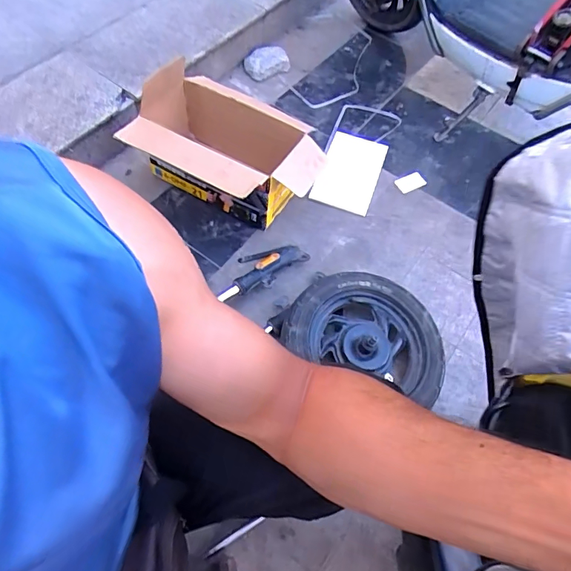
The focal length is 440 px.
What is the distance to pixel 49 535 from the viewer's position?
0.763 feet

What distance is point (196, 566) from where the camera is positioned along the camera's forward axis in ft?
2.718

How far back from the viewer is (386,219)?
50.57 inches

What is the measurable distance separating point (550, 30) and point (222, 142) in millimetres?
979

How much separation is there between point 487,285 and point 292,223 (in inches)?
30.15

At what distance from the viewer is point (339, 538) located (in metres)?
0.879

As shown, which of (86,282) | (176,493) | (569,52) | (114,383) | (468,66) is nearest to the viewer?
(86,282)

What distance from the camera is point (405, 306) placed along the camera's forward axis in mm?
1036

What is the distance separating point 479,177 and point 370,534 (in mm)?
1068

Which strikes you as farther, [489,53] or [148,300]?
[489,53]

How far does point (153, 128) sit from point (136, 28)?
0.499 metres

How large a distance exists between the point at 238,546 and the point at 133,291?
0.796 meters

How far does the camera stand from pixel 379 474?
31.7cm

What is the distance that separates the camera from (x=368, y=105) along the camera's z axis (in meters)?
1.488

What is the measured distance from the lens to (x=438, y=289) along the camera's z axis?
117.5cm

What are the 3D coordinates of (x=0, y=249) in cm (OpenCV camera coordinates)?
(-13.7, -1.7, 21.1)

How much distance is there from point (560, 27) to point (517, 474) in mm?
1371

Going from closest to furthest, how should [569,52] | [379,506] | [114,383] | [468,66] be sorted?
1. [114,383]
2. [379,506]
3. [569,52]
4. [468,66]

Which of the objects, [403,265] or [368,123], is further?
[368,123]

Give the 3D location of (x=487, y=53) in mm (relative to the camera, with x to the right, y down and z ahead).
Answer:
(607, -696, 1317)

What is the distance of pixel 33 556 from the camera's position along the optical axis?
0.737 feet

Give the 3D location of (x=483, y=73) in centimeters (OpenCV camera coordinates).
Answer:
(62.7, -67.2, 139.2)

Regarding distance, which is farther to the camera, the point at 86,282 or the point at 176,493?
the point at 176,493
